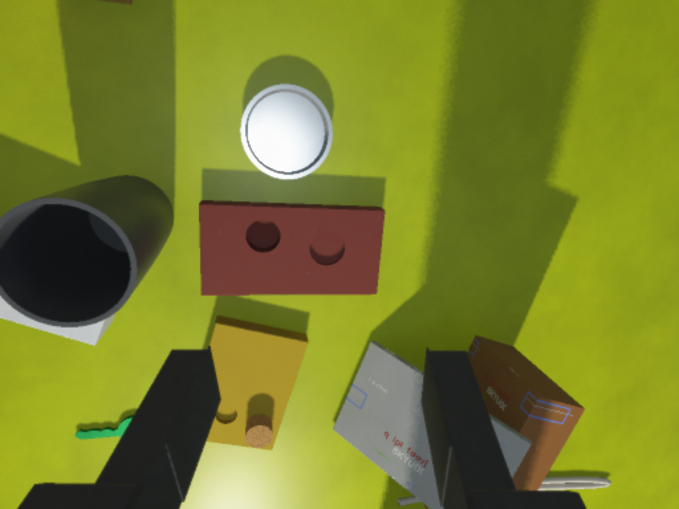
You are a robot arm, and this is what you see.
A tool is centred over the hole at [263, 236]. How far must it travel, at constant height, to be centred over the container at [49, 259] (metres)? 0.081 metres.
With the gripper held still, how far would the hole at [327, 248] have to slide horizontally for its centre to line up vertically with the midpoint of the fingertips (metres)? 0.029 metres.
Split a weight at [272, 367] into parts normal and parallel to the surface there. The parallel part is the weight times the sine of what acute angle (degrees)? 0°.
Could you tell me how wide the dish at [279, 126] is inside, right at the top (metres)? 0.050 metres.
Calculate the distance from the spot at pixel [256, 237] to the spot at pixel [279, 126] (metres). 0.073 metres.
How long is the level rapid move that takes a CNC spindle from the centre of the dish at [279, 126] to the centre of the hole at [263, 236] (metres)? 0.065 metres.
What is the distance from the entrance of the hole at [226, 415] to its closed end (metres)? 0.004 metres.
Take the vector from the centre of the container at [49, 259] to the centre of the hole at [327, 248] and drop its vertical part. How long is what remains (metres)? 0.123 metres.
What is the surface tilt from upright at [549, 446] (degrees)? 90°.
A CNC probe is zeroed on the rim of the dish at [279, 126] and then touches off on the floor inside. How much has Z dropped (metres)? 0.008 metres.
